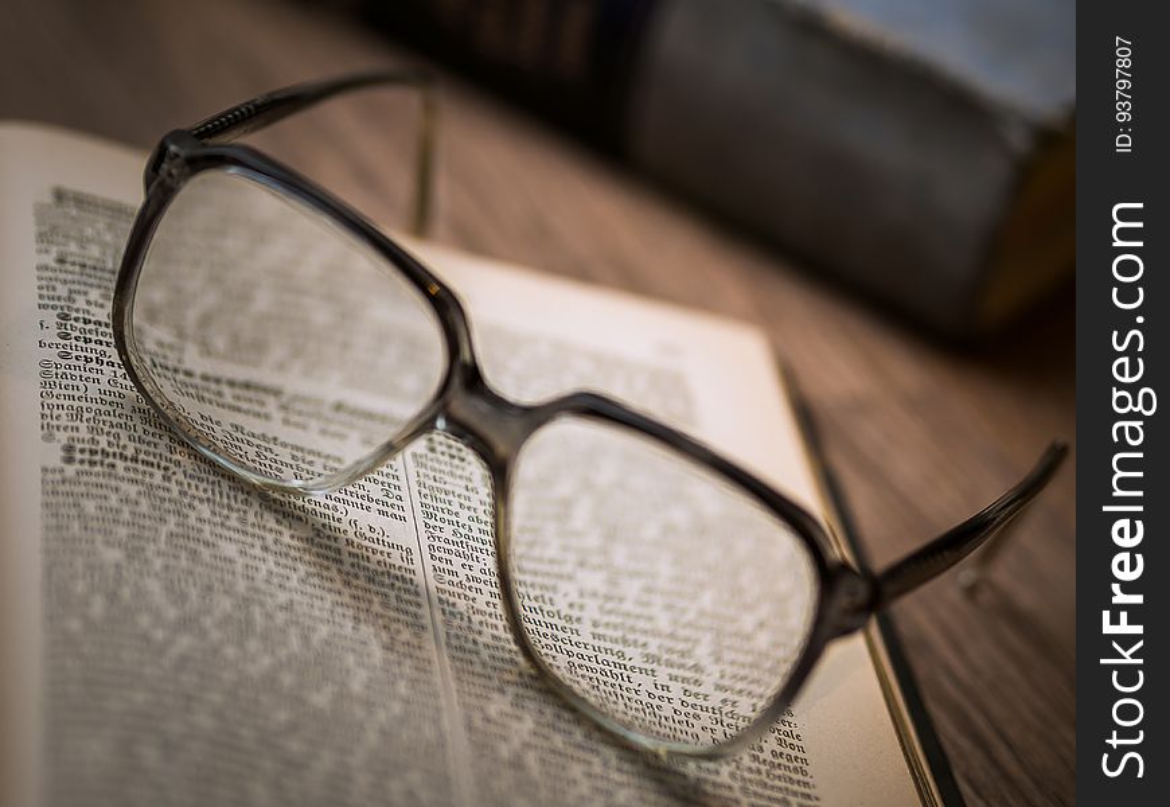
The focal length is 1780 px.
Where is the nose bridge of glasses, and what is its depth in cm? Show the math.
Pixel: (484, 417)
Edges: (448, 386), (519, 448)
Apparent size = √((519 − 448)² + (448 − 386)²) = 94 px
Physical size ≈ 1.5 cm
Depth = focal length × physical size ÷ apparent size = 1780 × 1.5 ÷ 94 = 28.4 cm
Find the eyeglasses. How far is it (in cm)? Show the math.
Pixel: (564, 470)
Edges: (140, 214), (812, 665)
Apparent size = √((812 − 140)² + (665 − 214)²) = 809 px
Physical size ≈ 13.8 cm
Depth = focal length × physical size ÷ apparent size = 1780 × 13.8 ÷ 809 = 30.4 cm
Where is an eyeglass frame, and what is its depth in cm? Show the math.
Pixel: (502, 413)
Edges: (145, 171), (865, 622)
Apparent size = √((865 − 145)² + (622 − 171)²) = 850 px
Physical size ≈ 13.5 cm
Depth = focal length × physical size ÷ apparent size = 1780 × 13.5 ÷ 850 = 28.3 cm
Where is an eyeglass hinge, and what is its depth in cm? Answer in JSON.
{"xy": [851, 600], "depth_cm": 26.3}
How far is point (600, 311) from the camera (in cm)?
36.5
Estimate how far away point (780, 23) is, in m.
0.391
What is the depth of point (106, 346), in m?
0.294
